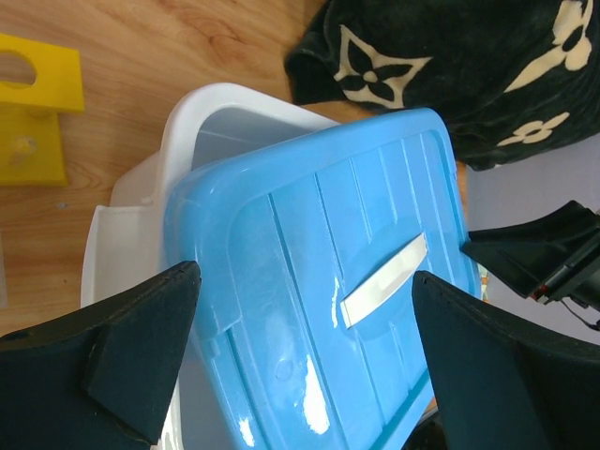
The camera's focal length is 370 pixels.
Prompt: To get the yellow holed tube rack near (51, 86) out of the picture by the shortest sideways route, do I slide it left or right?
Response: Left.

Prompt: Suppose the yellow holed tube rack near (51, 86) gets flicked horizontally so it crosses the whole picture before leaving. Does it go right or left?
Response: Right.

